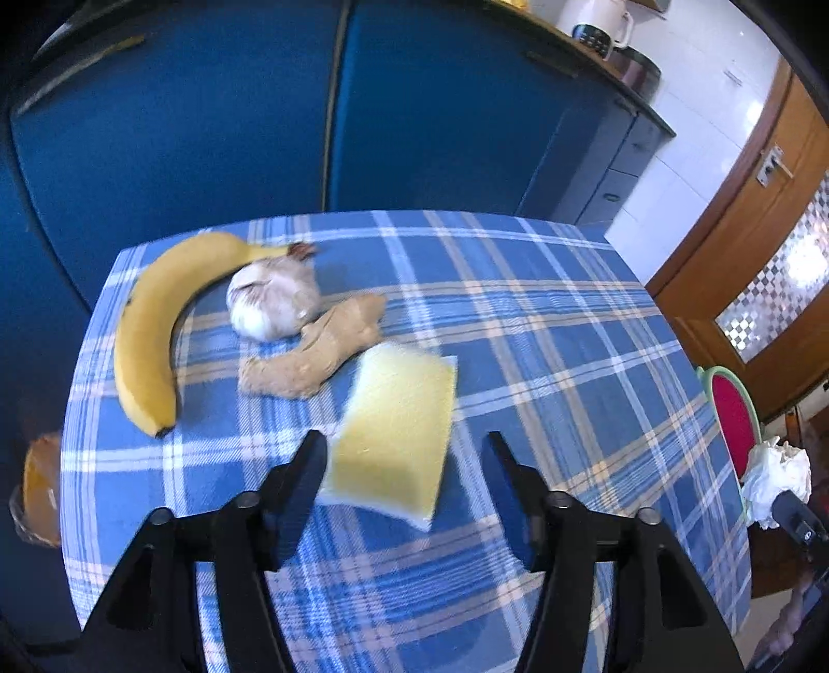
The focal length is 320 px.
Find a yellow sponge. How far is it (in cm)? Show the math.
Location: (396, 429)
Endpoints: (341, 419), (449, 446)
Span in the image = √((449 − 341)² + (446 − 419)²) = 111 px
True span ≈ 4.9 cm
Distance = focal length × true span ÷ span in the image = 320 × 4.9 ÷ 111 = 14.1 cm
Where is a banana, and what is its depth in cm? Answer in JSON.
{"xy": [149, 321], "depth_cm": 13.6}
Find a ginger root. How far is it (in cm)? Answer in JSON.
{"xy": [316, 352], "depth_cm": 15.5}
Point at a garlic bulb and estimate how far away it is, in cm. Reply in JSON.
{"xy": [272, 301], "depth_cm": 15.5}
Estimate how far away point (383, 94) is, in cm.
29.8
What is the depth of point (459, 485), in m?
0.15
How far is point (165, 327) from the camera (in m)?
0.15
